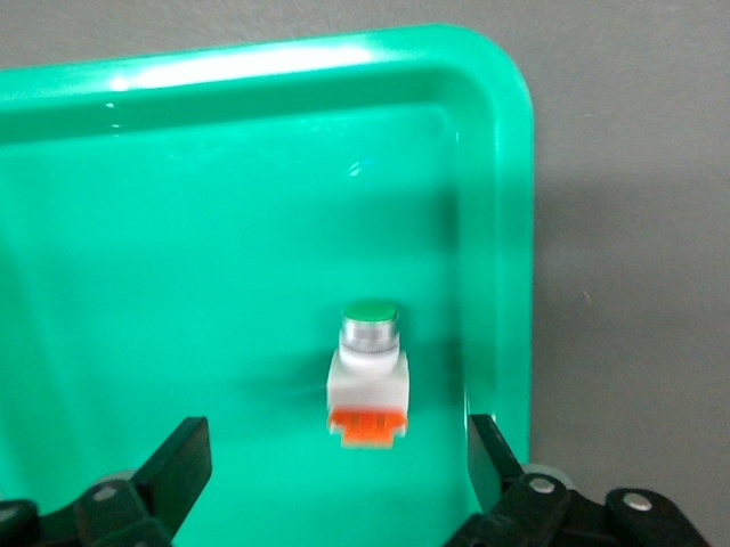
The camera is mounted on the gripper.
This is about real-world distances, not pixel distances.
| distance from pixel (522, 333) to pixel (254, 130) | 14.5 centimeters |
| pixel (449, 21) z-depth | 18.0 centimeters |
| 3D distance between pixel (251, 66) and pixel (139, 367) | 16.2 centimeters |
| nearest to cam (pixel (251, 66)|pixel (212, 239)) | pixel (251, 66) |
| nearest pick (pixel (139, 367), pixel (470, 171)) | pixel (470, 171) |
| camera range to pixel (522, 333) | 18.7 centimeters |
